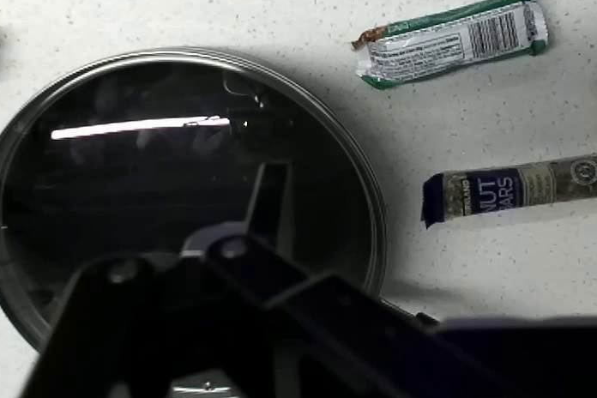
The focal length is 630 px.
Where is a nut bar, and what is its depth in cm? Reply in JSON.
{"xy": [521, 186], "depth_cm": 46.1}
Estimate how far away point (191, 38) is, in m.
0.447
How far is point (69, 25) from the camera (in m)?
0.444
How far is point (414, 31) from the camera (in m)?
0.423
